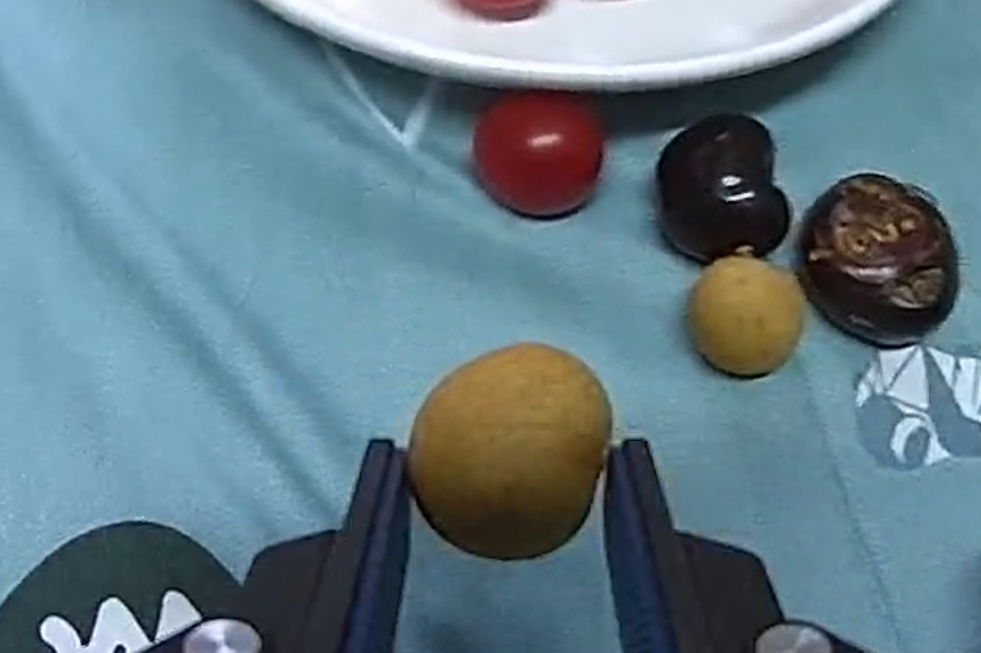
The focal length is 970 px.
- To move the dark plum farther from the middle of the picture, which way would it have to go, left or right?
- Right.
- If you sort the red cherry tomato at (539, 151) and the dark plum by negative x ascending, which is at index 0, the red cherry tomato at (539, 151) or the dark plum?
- The dark plum.
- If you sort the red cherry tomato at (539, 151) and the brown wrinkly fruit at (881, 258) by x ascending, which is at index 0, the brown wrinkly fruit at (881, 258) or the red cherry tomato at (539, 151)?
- The red cherry tomato.
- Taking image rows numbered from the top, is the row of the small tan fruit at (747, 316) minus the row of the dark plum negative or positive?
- Positive.
